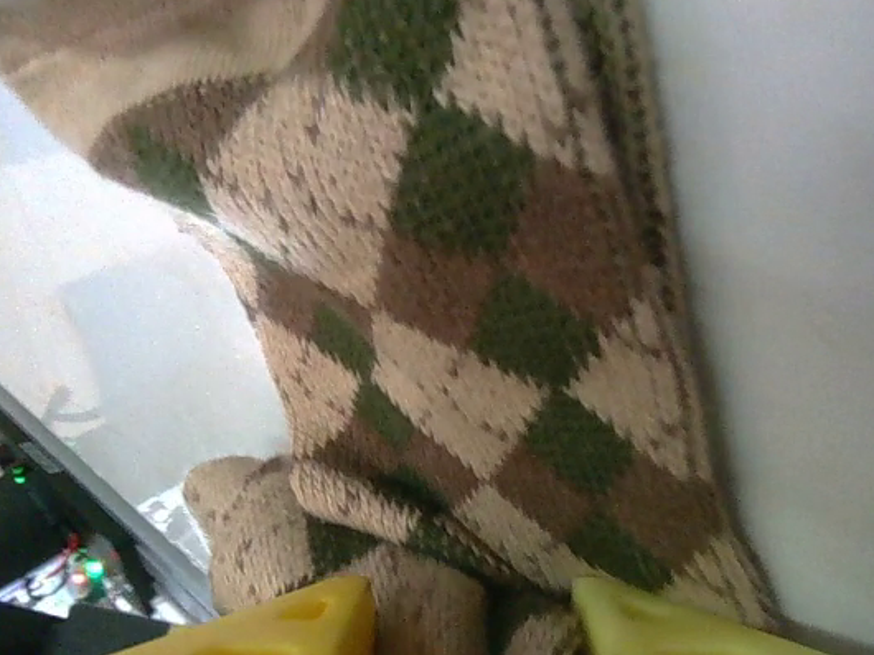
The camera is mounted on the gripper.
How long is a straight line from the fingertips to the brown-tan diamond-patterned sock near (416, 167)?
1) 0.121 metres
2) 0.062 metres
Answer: 2)
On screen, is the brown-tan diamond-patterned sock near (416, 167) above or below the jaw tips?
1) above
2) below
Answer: 1)
